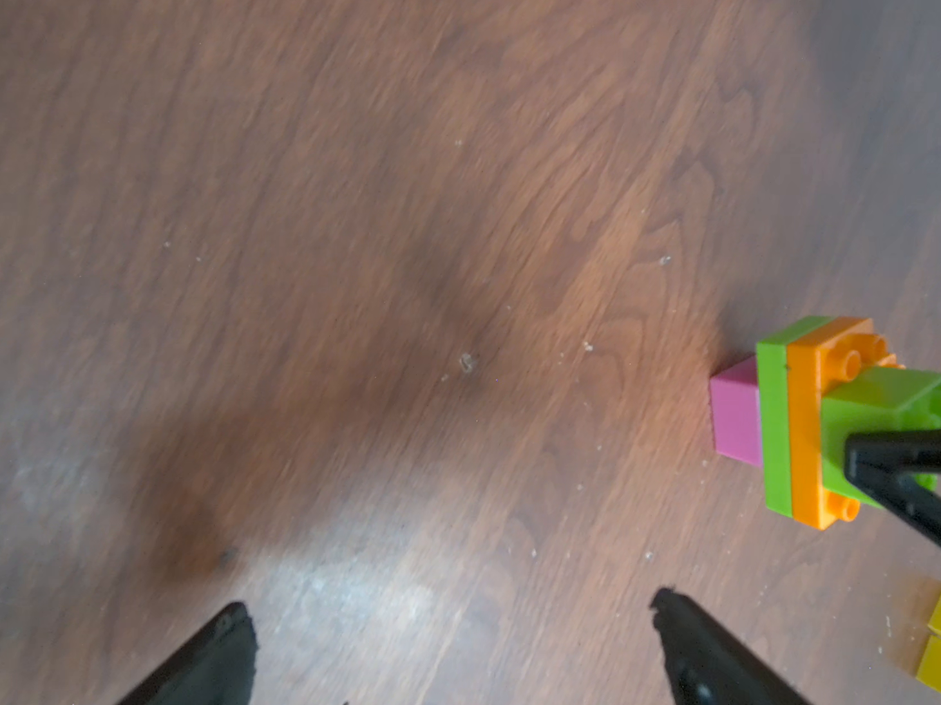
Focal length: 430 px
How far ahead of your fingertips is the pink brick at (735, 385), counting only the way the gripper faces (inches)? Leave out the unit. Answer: 3.2
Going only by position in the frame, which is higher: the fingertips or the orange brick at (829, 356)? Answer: the orange brick at (829, 356)
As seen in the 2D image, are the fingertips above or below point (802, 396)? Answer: below
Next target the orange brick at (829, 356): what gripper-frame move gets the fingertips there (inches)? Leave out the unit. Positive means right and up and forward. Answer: (4.7, 1.1, 2.5)
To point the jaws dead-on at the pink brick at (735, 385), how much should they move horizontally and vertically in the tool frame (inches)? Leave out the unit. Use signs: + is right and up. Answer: (4.1, 0.3)
